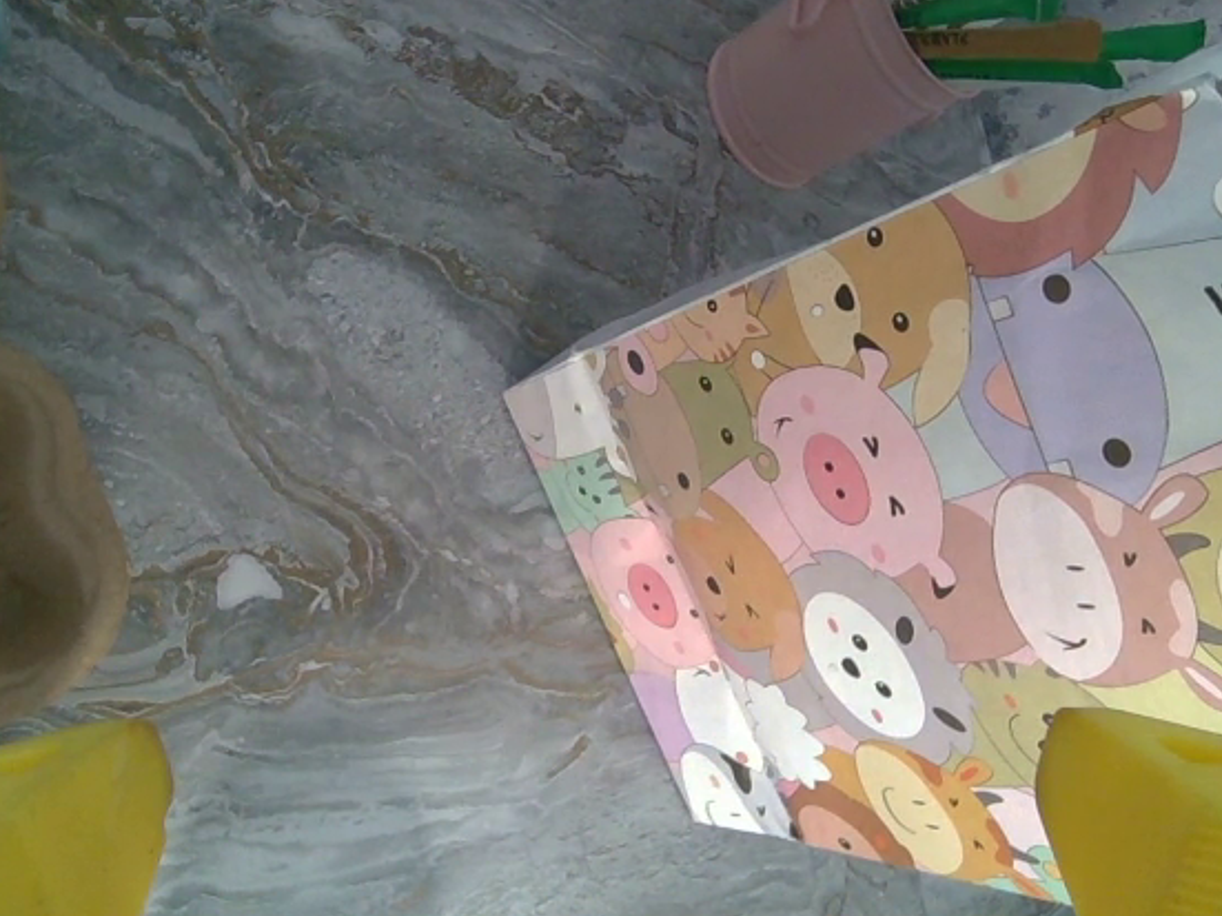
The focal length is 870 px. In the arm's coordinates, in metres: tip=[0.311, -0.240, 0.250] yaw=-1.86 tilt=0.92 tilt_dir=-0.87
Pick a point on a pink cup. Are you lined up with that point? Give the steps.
Pink cup: at (823, 78)
Where the gripper would land, going straight down: (173, 707)
Offset right in the image: about 0.247 m
Offset up in the image: about 0.296 m
Image right, in the arm's axes = (cos(yaw), sin(yaw)) = (cos(-1.86), sin(-1.86)) = (-0.285, -0.958)
Image up, in the arm's axes = (-sin(yaw), cos(yaw)) = (0.958, -0.285)
Move = offset right * image right + offset up * image up = 0.247 * (-0.285, -0.958) + 0.296 * (0.958, -0.285) = (0.213, -0.321) m
Target = tip + move = (0.311, -0.240) + (0.213, -0.321) = (0.524, -0.561) m
Distance to move = sqrt(0.213^2 + (-0.321)^2) = 0.385 m
Lined up (within 0.02 m)? 0.385 >= 0.02, so no
